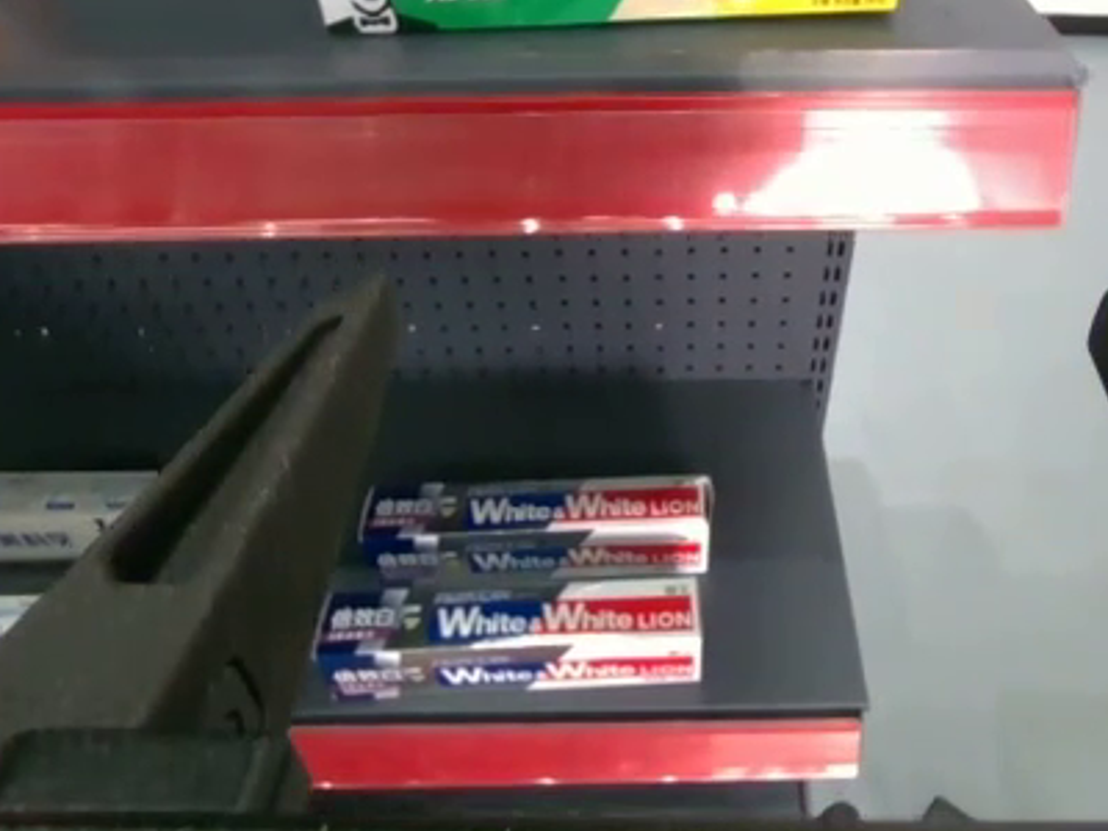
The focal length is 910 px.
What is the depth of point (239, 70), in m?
0.267
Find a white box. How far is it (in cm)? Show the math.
Position in the image: (20, 516)
Endpoints: (45, 475), (45, 560)
Size in the image = 560 - 475 = 85 px
True size ~ 6.1 cm
Depth = focal length * true size / size in the image = 910 * 6.1 / 85 = 65.3 cm
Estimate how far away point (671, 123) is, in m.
0.265
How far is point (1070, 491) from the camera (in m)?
1.200
